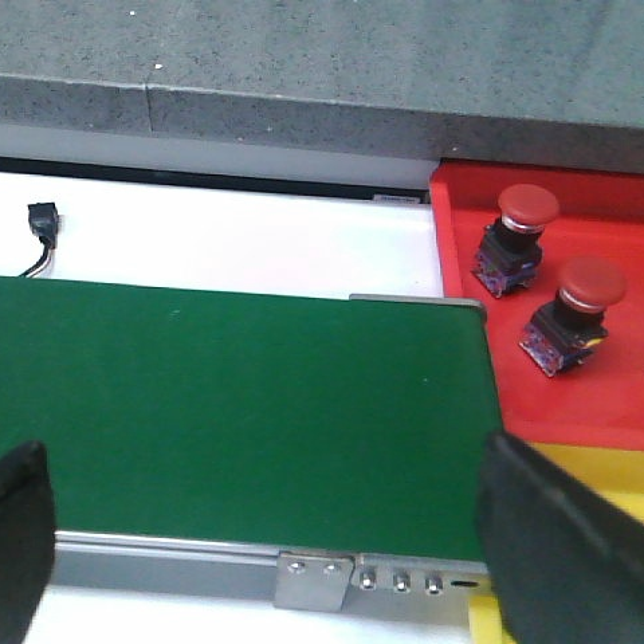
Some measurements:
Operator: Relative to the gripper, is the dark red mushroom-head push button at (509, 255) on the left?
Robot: no
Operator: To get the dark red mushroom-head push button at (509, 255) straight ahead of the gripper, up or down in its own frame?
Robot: down
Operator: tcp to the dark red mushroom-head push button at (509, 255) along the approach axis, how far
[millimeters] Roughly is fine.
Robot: 336mm
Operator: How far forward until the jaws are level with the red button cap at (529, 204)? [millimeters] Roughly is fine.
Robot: 326mm
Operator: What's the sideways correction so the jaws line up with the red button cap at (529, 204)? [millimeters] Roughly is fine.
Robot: right 166mm
